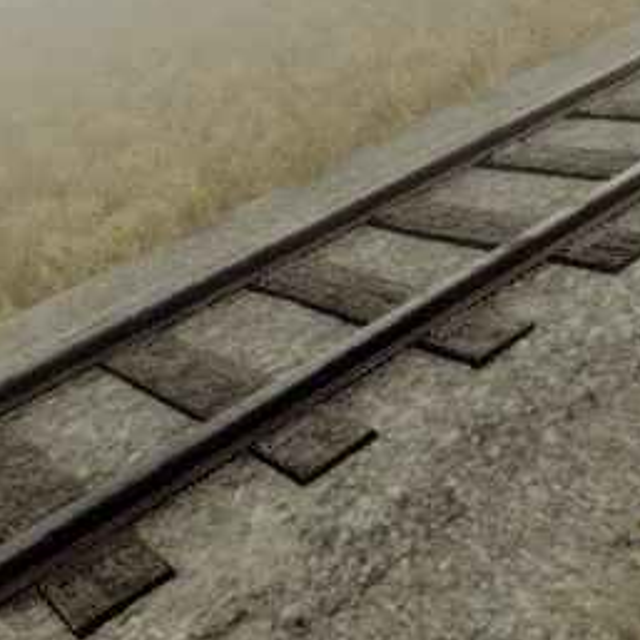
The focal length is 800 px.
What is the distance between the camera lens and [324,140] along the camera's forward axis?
830cm

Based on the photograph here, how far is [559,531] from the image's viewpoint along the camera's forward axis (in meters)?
3.37

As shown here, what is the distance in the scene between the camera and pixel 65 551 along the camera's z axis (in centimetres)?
333

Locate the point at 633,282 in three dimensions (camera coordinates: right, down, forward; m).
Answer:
(1.76, -0.16, 4.90)

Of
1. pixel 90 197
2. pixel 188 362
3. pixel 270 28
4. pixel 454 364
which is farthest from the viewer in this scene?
pixel 270 28

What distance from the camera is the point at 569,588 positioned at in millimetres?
3081

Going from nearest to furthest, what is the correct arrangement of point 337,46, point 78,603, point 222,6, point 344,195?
point 78,603
point 344,195
point 337,46
point 222,6

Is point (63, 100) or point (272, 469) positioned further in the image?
point (63, 100)

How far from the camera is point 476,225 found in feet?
19.2

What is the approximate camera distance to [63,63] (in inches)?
714

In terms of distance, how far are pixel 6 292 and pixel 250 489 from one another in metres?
4.73

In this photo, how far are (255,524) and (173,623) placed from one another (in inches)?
24.5

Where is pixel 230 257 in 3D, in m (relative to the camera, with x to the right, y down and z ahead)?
(-0.70, -0.43, 6.13)

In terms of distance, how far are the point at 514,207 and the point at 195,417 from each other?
307 cm

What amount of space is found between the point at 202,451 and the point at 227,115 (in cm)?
933

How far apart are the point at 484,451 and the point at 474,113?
5.92m

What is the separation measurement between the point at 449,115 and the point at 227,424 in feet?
20.3

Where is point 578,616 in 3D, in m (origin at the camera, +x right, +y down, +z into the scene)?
(0.97, 1.12, 2.96)

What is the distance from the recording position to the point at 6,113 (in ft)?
46.0

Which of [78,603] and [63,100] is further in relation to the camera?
[63,100]

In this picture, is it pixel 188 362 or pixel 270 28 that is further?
pixel 270 28

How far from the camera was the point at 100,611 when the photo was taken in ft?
9.87

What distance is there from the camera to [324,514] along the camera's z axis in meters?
3.46
